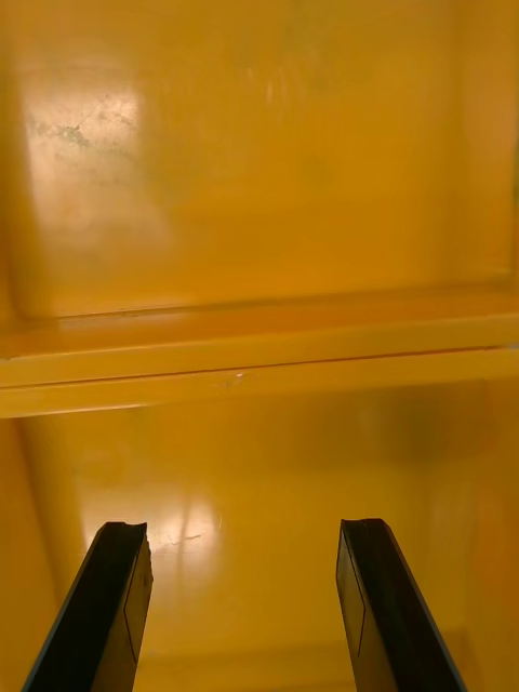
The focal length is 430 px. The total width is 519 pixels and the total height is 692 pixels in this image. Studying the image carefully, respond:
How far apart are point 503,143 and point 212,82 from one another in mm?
167

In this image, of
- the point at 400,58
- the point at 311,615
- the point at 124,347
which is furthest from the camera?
the point at 311,615

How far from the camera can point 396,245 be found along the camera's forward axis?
0.25 m

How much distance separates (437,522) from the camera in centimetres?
29.7

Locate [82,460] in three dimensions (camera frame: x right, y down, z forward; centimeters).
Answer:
(-10.9, 8.2, 27.7)

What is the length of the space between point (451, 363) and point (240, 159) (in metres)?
0.15

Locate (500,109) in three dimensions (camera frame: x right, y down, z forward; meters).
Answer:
(0.140, -0.126, 0.234)

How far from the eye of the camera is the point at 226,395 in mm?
203

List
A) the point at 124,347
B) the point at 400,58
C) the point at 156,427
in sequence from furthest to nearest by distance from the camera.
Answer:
the point at 156,427, the point at 400,58, the point at 124,347

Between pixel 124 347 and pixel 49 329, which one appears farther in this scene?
pixel 49 329

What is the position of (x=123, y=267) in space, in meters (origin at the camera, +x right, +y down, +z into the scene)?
(-0.073, -0.040, 0.249)

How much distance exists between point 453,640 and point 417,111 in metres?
0.38

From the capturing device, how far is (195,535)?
29.4 centimetres

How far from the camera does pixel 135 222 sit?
9.55 inches

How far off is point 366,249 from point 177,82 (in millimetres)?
139

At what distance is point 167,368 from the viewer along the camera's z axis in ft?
0.66

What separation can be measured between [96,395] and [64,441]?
0.10m

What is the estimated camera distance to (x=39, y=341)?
8.57 inches

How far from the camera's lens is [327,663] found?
32.5 centimetres

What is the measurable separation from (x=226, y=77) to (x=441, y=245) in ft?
0.51

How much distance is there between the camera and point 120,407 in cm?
20.3

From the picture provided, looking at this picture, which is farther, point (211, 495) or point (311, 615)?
point (311, 615)

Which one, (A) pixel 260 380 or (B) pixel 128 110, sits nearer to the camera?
(A) pixel 260 380
